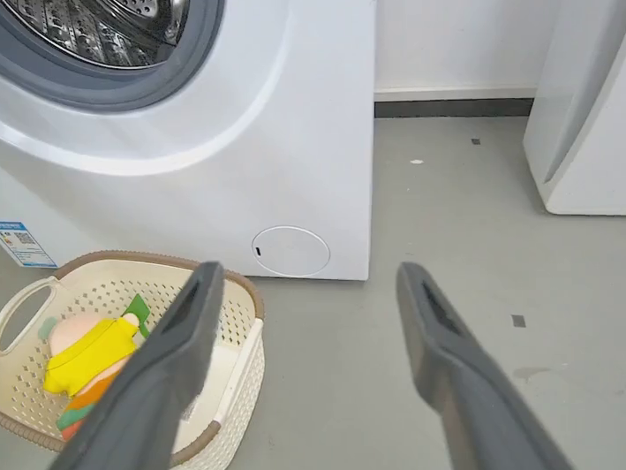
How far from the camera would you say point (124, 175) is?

roughly 21.9 inches

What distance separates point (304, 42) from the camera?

roughly 16.2 inches

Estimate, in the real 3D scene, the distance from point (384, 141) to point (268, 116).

roughly 21.4 inches

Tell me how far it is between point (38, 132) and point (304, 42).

roughly 14.6 inches

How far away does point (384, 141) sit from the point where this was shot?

roughly 38.1 inches

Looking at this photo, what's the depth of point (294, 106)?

roughly 18.1 inches

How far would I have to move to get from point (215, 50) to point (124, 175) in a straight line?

roughly 8.3 inches

